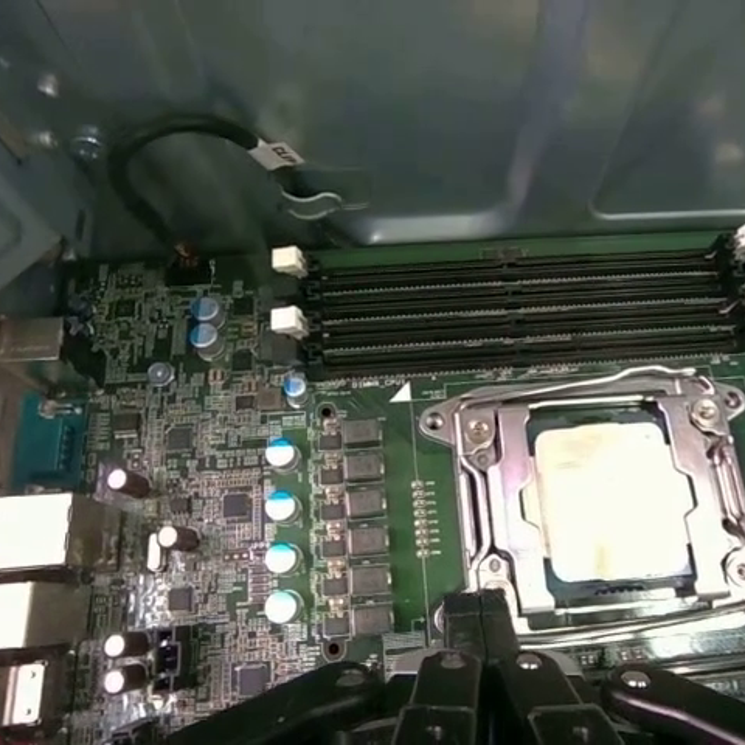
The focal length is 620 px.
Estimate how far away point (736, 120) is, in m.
0.167
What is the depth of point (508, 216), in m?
0.202
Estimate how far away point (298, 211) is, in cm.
18.7
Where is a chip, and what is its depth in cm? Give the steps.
Pixel: (371, 620)
Edge pixels: (353, 620), (391, 620)
Size in pixels = 391 - 353 = 38 px
Real size ≈ 1.0 cm
Depth = focal length * real size / size in pixels = 620 * 1.0 / 38 = 16.3 cm
